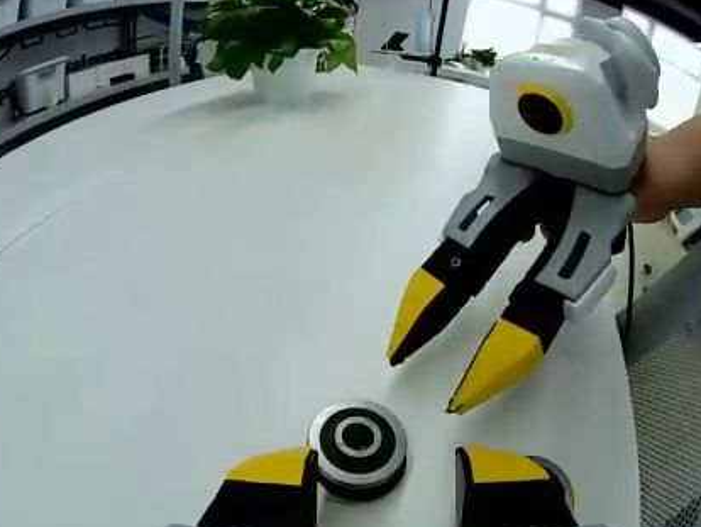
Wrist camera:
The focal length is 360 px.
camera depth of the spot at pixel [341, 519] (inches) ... 4.7
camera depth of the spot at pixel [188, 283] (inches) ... 9.2
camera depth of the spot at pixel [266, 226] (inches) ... 11.7
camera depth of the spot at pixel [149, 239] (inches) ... 10.8
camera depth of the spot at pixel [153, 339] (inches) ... 7.5
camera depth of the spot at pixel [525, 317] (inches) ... 5.4
